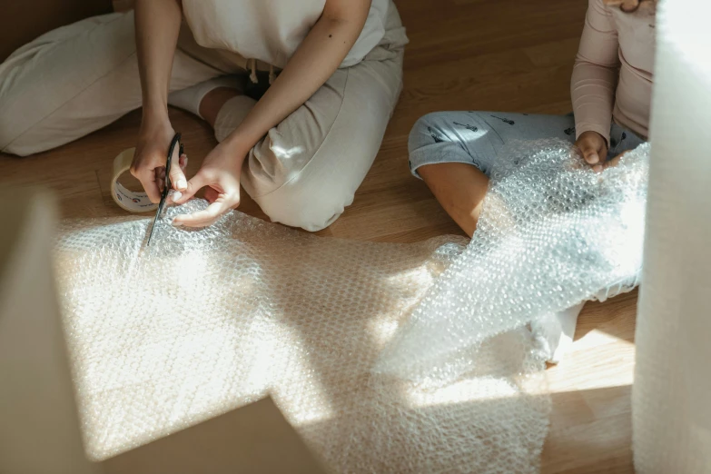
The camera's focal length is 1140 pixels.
Is the breadth of the roll of tape at [125, 193] smaller than 0.04 m? Answer yes or no.
no
Bigger in real life: the scissors at [166, 182] or the roll of tape at [125, 193]? Reply in plain English.
The bigger one is the scissors.
Checking: how far is the roll of tape at [125, 193] from my camera right now, in metres? Reply in plain English.
About 1.9 m.
